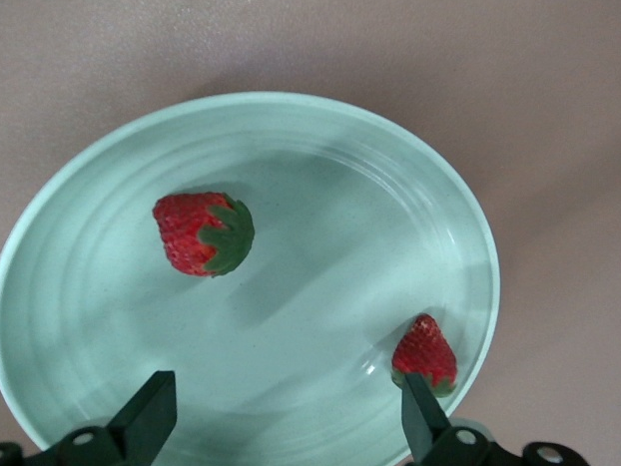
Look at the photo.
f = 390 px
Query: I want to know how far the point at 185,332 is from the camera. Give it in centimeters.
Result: 16.6 centimeters
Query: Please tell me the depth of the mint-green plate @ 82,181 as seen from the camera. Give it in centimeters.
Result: 12.3 centimeters
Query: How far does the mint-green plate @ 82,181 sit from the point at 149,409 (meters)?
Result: 0.077 meters
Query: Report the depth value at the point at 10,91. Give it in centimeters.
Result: 12.9 centimeters
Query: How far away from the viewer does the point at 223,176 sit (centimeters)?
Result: 14.6 centimeters
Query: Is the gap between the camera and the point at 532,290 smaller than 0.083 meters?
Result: no
